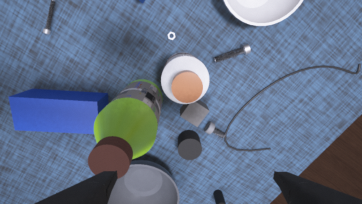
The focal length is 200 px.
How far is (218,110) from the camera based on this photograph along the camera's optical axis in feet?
1.029

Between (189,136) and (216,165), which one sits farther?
(216,165)

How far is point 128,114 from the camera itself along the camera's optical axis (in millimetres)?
175

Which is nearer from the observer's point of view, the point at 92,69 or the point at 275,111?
the point at 92,69

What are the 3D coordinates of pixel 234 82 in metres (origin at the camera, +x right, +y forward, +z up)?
(0.081, 0.301, 0.029)

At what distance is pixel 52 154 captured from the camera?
32.7 centimetres

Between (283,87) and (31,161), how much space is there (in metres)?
0.426

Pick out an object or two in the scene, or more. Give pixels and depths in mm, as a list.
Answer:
- block (194, 112): 281 mm
- nut (168, 36): 273 mm
- bolt (211, 128): 302 mm
- bottle (185, 79): 184 mm
- cap (189, 145): 295 mm

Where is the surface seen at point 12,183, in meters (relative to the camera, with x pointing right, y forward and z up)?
(-0.291, 0.341, -0.141)

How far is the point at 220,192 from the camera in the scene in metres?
0.352

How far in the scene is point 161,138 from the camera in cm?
32.5

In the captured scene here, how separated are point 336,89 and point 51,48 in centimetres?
43.1

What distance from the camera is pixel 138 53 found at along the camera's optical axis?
11.15 inches

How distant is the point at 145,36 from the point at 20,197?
359 mm

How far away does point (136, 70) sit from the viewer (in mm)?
290

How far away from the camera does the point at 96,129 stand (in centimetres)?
17.7

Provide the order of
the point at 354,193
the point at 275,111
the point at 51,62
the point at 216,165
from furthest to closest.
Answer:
1. the point at 354,193
2. the point at 216,165
3. the point at 275,111
4. the point at 51,62

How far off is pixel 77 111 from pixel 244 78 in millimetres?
240
